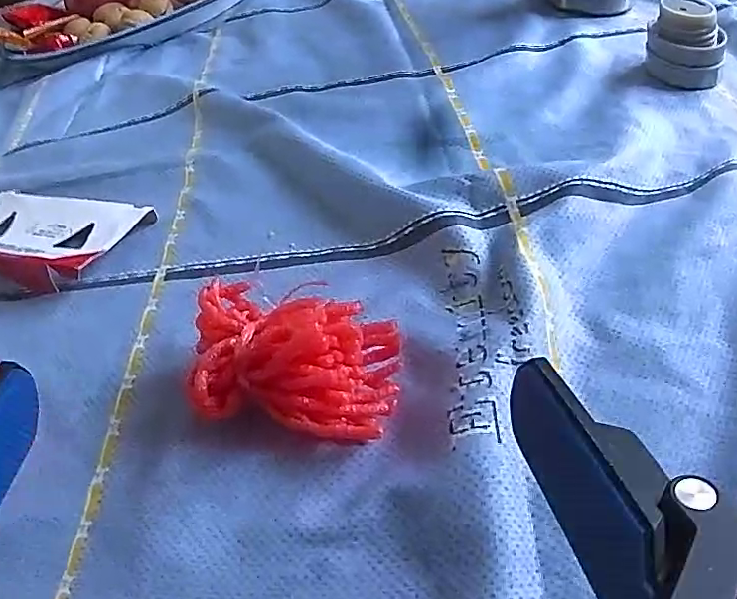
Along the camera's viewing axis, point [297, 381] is 7.0 inches out.
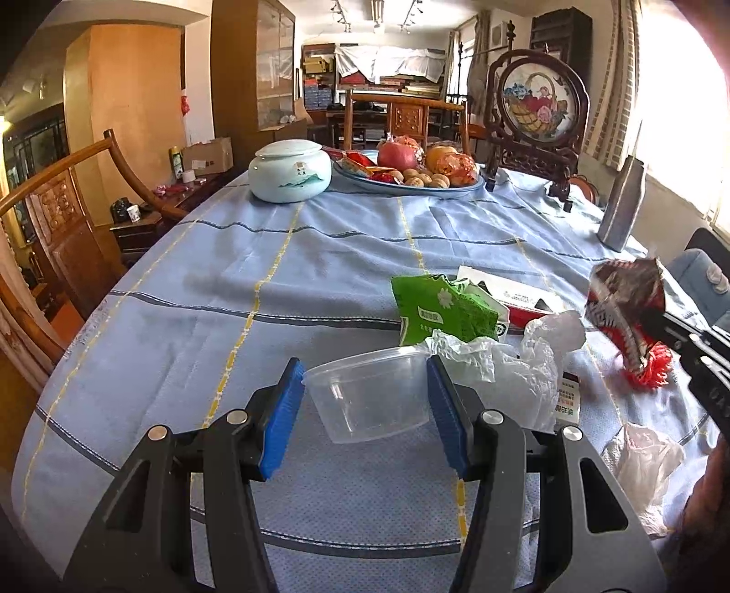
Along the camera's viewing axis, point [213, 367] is 7.0 inches out.
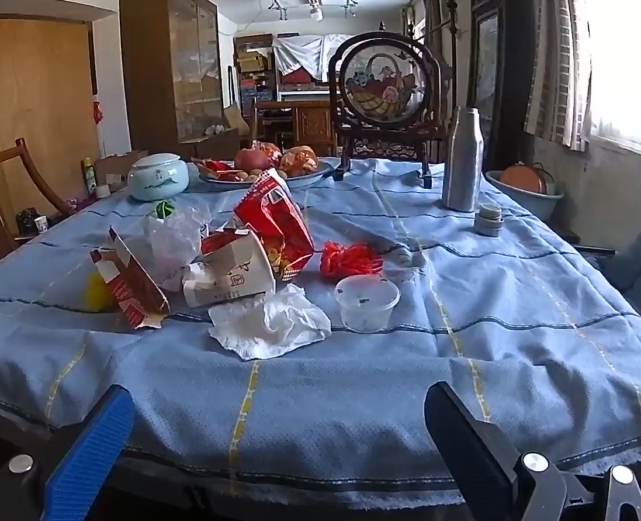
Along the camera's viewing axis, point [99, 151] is 93.8 inches out.
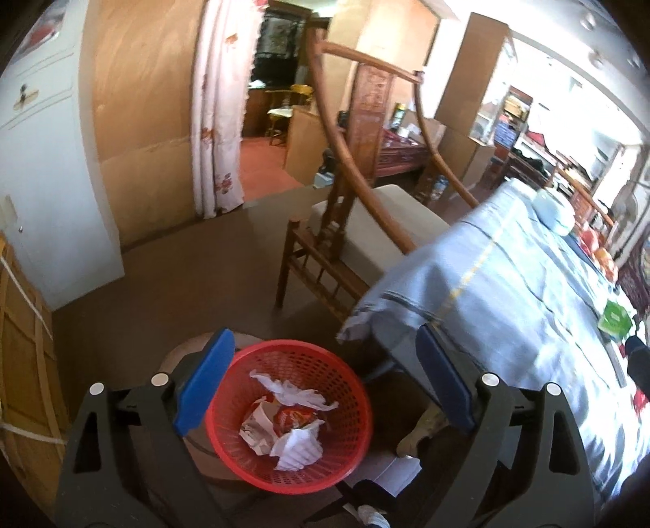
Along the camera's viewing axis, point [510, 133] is 125.2 inches out.
